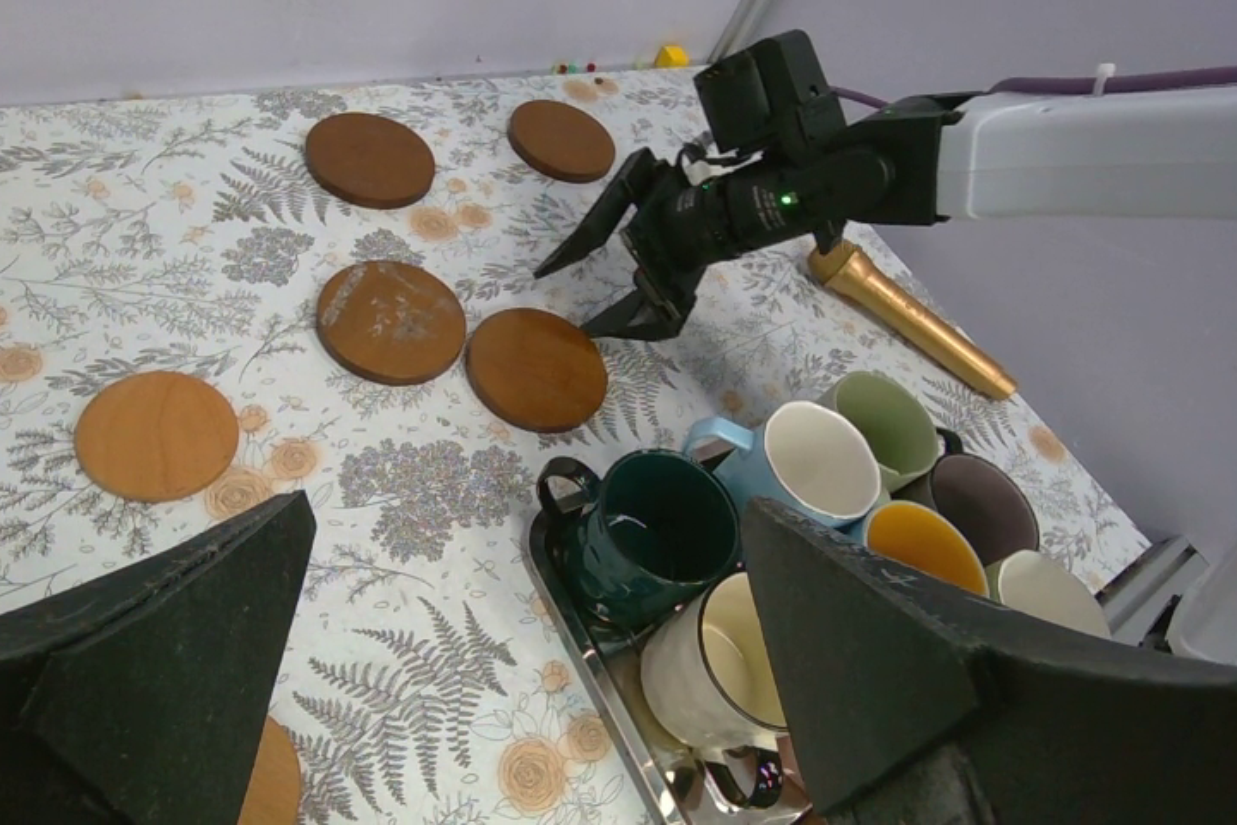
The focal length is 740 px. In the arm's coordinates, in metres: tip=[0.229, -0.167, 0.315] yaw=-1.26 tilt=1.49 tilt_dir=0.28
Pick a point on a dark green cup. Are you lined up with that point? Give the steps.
Dark green cup: pixel (650, 537)
Spot straight below the gripper: (357, 773)
Error right in the picture ≈ 0.173 m
Error up in the picture ≈ 0.151 m
Picture right, in the arm's axes = (cos(yaw), sin(yaw)) = (cos(-1.26), sin(-1.26)) = (0.306, -0.952)
Picture up, in the arm's axes = (-sin(yaw), cos(yaw)) = (0.952, 0.306)
Move = error right × picture right + error up × picture up = 0.173 × (0.306, -0.952) + 0.151 × (0.952, 0.306) = (0.197, -0.118) m
Goal = tip + move = (0.229, -0.167) + (0.197, -0.118) = (0.426, -0.285) m
Length of the move = √(0.197² + (-0.118)²) = 0.230 m
Lined up (within 0.02 m)? 0.230 ≥ 0.02, so no
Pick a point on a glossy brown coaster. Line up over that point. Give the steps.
Glossy brown coaster: pixel (533, 360)
Spot straight below the gripper: (357, 773)
Error right in the picture ≈ 0.092 m
Error up in the picture ≈ 0.290 m
Picture right, in the arm's axes = (cos(yaw), sin(yaw)) = (cos(-1.26), sin(-1.26)) = (0.306, -0.952)
Picture up, in the arm's axes = (-sin(yaw), cos(yaw)) = (0.952, 0.306)
Move = error right × picture right + error up × picture up = 0.092 × (0.306, -0.952) + 0.290 × (0.952, 0.306) = (0.304, 0.001) m
Goal = tip + move = (0.229, -0.167) + (0.304, 0.001) = (0.533, -0.166) m
Length of the move = √(0.304² + 0.001²) = 0.304 m
Lined up already (within 0.02 m)? 0.304 ≥ 0.02, so no
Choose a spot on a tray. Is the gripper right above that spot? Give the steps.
Tray: pixel (614, 669)
Spot straight below the gripper: (357, 773)
Error right in the picture ≈ 0.148 m
Error up in the picture ≈ 0.066 m
Picture right, in the arm's axes = (cos(yaw), sin(yaw)) = (cos(-1.26), sin(-1.26)) = (0.306, -0.952)
Picture up, in the arm's axes = (-sin(yaw), cos(yaw)) = (0.952, 0.306)
Move = error right × picture right + error up × picture up = 0.148 × (0.306, -0.952) + 0.066 × (0.952, 0.306) = (0.108, -0.121) m
Goal = tip + move = (0.229, -0.167) + (0.108, -0.121) = (0.337, -0.288) m
Length of the move = √(0.108² + (-0.121)²) = 0.162 m
Lined up (within 0.02 m)? 0.162 ≥ 0.02, so no
